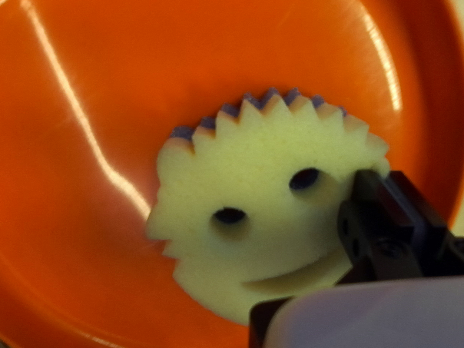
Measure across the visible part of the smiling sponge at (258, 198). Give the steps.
Real size: about 10.2 cm
Opposite edges: (212, 311), (301, 95)
Size in pixels = sqrt((301 - 212)^2 + (311 - 95)^2) = 234 px
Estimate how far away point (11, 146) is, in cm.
18.8
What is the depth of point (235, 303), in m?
0.18
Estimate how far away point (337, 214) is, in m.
0.16
